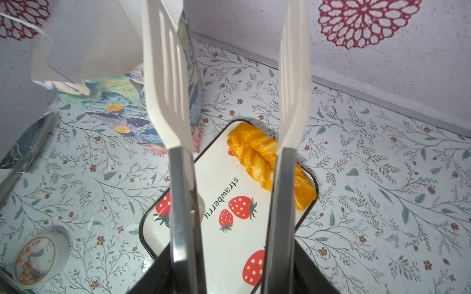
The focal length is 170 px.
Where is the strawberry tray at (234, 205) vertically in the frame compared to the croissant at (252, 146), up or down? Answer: Down.
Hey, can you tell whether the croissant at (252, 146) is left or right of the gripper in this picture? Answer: Right.
